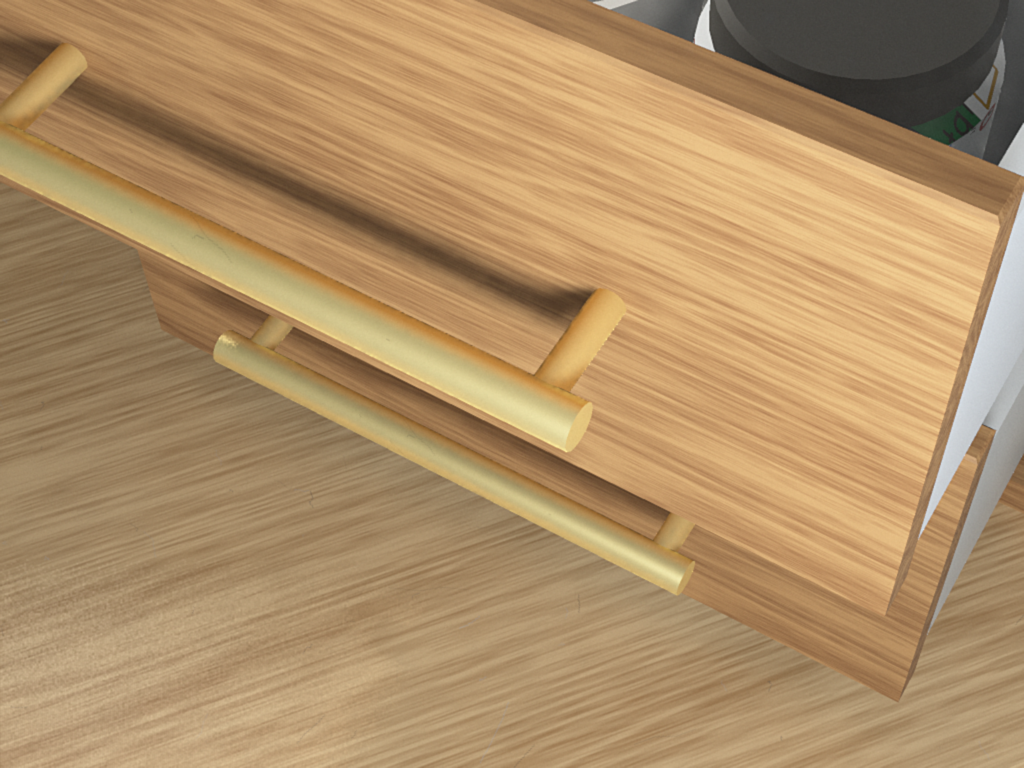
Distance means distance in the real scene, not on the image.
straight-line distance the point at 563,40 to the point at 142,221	11.2 centimeters.
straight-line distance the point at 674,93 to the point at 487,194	6.5 centimeters.
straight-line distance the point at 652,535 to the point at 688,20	20.9 centimeters.
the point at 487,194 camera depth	38.7 centimeters.
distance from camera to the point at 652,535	59.3 centimeters.
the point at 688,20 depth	43.0 centimeters.
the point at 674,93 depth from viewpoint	33.2 centimeters.
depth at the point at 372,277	43.7 centimeters.
